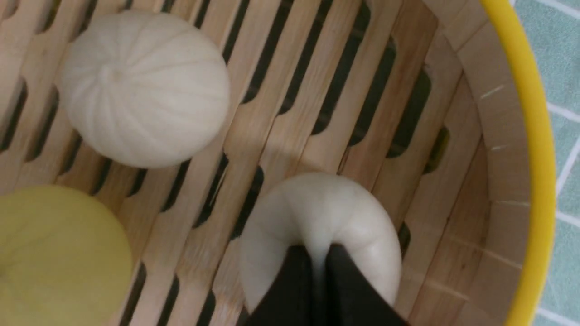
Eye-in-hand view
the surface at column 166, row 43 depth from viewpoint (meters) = 0.13
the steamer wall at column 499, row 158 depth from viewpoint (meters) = 0.14
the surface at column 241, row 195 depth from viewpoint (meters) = 0.15
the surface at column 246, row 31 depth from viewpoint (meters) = 0.15
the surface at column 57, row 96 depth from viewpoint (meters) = 0.16
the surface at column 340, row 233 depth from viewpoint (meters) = 0.12
